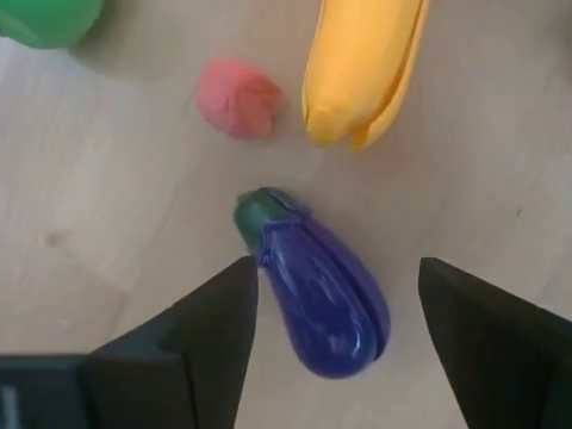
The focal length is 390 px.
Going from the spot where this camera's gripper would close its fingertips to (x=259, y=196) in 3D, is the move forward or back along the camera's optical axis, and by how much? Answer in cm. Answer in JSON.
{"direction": "forward", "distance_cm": 3.7}

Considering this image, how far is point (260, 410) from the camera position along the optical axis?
169 millimetres

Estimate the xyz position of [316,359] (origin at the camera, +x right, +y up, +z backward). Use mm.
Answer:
(11, -50, -133)

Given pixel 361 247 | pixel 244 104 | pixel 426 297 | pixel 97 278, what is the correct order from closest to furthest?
pixel 426 297 < pixel 244 104 < pixel 361 247 < pixel 97 278

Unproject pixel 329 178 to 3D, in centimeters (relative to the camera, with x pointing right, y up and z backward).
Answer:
(1.7, 1.4, -15.1)

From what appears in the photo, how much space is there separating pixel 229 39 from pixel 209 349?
124 millimetres

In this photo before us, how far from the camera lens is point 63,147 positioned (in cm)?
17.0

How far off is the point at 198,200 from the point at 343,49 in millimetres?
84

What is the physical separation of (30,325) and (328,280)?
0.15 metres

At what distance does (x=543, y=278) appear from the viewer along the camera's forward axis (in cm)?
14.1

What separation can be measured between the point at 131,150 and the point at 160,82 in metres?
0.03

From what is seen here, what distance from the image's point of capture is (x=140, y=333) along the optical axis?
0.06 meters

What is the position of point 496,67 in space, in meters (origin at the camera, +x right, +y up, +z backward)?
(0.074, 0.052, -0.134)

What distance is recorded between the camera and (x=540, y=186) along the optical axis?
0.14 metres

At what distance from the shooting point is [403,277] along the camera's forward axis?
0.15 m

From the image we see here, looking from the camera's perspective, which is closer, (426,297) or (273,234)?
(426,297)

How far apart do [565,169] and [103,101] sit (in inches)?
7.17

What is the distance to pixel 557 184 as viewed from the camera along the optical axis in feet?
0.45

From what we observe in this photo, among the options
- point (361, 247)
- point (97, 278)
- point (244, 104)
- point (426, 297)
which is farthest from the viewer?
point (97, 278)

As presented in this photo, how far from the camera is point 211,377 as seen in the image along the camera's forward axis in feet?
0.23

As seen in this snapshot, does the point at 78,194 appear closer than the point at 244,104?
No

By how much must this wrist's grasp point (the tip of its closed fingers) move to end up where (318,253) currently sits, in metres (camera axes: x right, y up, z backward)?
(-0.002, 0.005, -0.022)

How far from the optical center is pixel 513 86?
5.28 inches

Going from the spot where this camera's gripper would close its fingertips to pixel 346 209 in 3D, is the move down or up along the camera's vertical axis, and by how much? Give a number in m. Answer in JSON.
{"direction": "up", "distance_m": 0.020}

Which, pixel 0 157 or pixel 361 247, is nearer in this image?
pixel 361 247

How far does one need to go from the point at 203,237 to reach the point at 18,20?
9.8 centimetres

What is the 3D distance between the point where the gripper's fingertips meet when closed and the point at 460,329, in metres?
0.04
